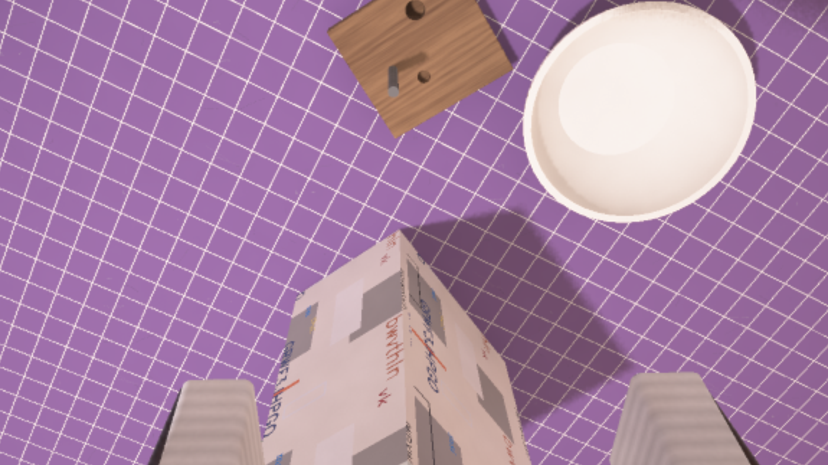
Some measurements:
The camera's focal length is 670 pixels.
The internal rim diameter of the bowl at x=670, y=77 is 10.3 cm.
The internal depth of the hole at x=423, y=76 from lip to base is 0.6 cm.
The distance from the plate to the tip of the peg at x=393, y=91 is 4.4 cm.
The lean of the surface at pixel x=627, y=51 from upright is 89°.
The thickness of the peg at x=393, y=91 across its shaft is 0.5 cm.
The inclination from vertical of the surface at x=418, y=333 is 0°.
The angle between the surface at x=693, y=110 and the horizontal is 48°.
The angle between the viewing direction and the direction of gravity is 26°.
